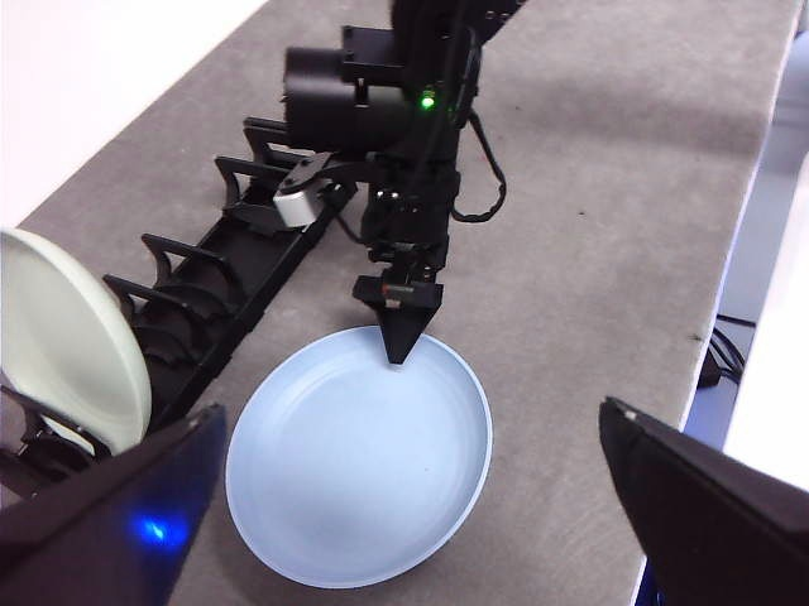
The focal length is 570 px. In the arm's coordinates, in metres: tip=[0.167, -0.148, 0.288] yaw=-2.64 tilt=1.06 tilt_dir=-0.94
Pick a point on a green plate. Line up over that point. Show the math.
Green plate: pixel (63, 333)
Spot straight below the gripper: below the picture
Error right in the picture: about -0.332 m
Error up in the picture: about 0.214 m
Picture right, in the arm's axes = (cos(yaw), sin(yaw)) = (cos(-2.64), sin(-2.64)) = (-0.877, -0.481)
Picture up, in the arm's axes = (-sin(yaw), cos(yaw)) = (0.481, -0.877)
Move = error right * picture right + error up * picture up = -0.332 * (-0.877, -0.481) + 0.214 * (0.481, -0.877) = (0.394, -0.028) m
New position = tip + move = (0.167, -0.148) + (0.394, -0.028) = (0.561, -0.176) m
Length of the move = sqrt(0.394^2 + (-0.028)^2) = 0.395 m
Lined up before moving (within 0.02 m)? 0.395 >= 0.02, so no
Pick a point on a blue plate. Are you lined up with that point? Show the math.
Blue plate: pixel (355, 474)
Spot straight below the gripper: below the picture
Error right in the picture: about -0.113 m
Error up in the picture: about 0.112 m
Picture right, in the arm's axes = (cos(yaw), sin(yaw)) = (cos(-2.64), sin(-2.64)) = (-0.877, -0.481)
Picture up, in the arm's axes = (-sin(yaw), cos(yaw)) = (0.481, -0.877)
Move = error right * picture right + error up * picture up = -0.113 * (-0.877, -0.481) + 0.112 * (0.481, -0.877) = (0.153, -0.044) m
New position = tip + move = (0.167, -0.148) + (0.153, -0.044) = (0.320, -0.192) m
Length of the move = sqrt(0.153^2 + (-0.044)^2) = 0.159 m
Lined up (within 0.02 m)? 0.159 >= 0.02, so no
